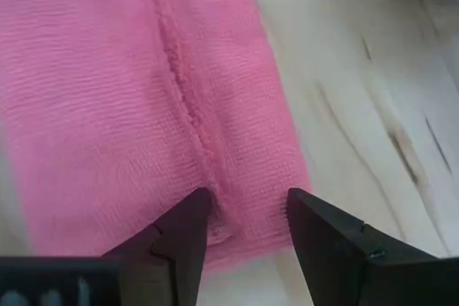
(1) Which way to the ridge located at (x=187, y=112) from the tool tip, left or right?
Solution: left
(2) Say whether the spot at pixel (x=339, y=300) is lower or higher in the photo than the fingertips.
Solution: lower
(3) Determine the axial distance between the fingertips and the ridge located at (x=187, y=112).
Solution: 0.024 m
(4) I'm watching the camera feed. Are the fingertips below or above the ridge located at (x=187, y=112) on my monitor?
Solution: below
